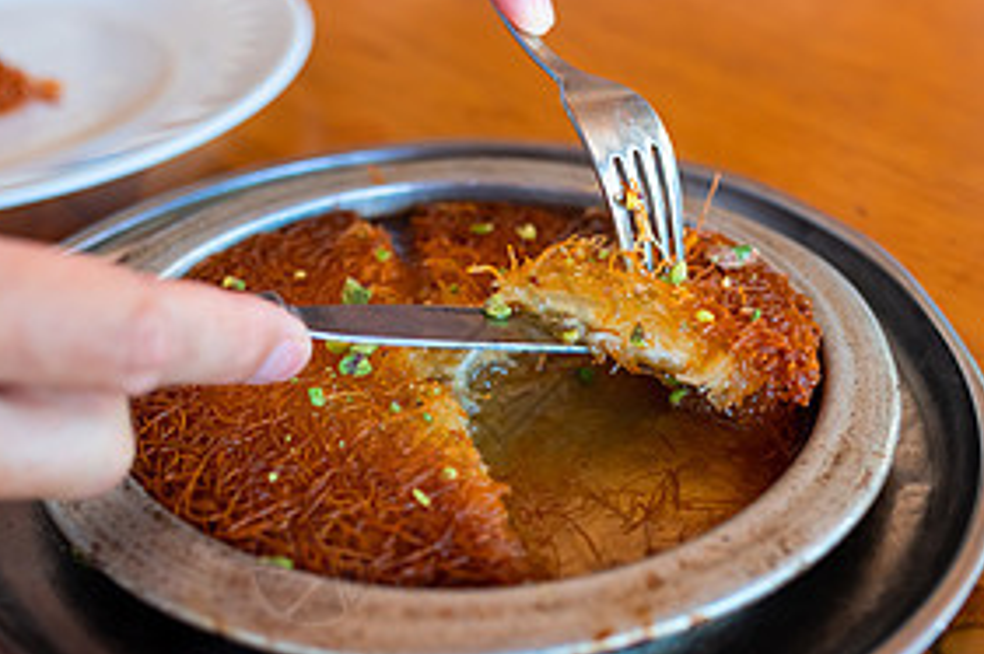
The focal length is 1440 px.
I need the length of the shredded kadayif pastry @ (407, 407). Answer in a sentence. Answer: I'd say 14.8 cm.
